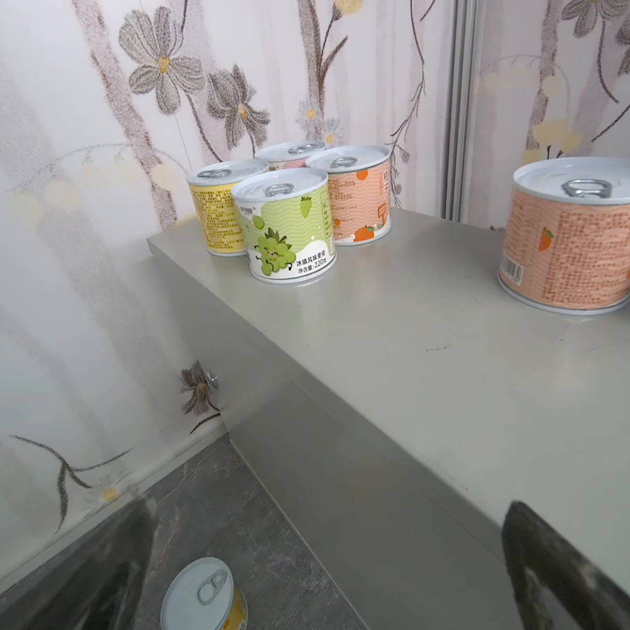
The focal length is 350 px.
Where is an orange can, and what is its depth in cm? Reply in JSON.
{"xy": [580, 239], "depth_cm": 18.3}
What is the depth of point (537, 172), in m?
0.215
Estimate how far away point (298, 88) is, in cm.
55.3
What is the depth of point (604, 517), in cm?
11.7
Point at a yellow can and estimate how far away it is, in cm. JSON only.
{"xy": [203, 595], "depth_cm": 37.1}
